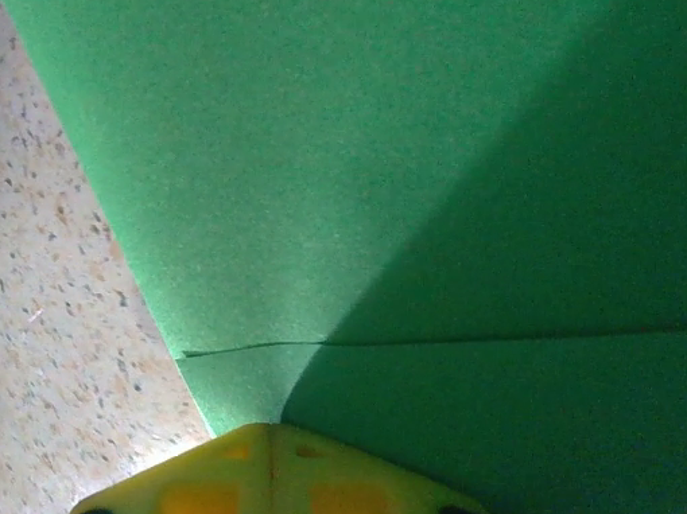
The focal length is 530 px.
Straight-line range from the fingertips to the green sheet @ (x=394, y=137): 2.3 inches.
